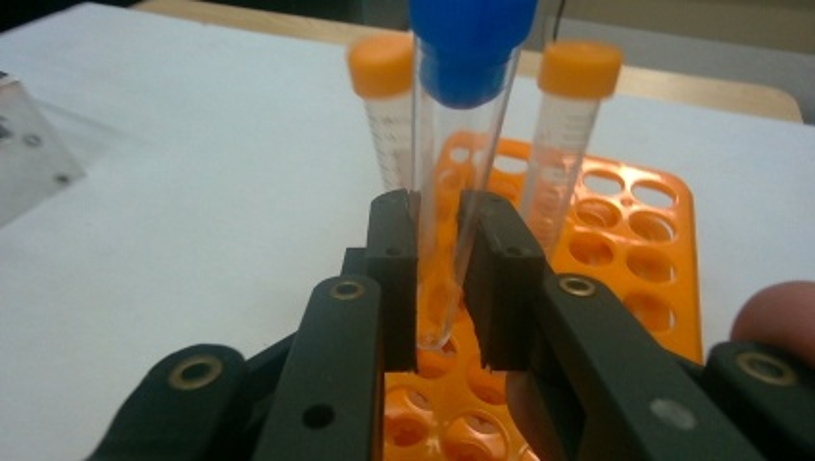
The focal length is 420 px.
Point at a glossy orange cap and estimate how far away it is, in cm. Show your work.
Location: (581, 64)
Endpoints: (541, 66), (618, 72)
Size in pixels = sqrt((618 - 541)**2 + (72 - 66)**2) = 77 px
Physical size ~ 2.0 cm
Depth = focal length * physical size / size in pixels = 420 * 2.0 / 77 = 10.9 cm
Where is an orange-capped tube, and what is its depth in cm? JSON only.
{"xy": [381, 54], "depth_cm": 11.5}
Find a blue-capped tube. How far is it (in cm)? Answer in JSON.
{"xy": [471, 33], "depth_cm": 4.4}
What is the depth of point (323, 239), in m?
0.245
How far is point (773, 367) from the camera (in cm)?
6.0
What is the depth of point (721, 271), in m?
0.219
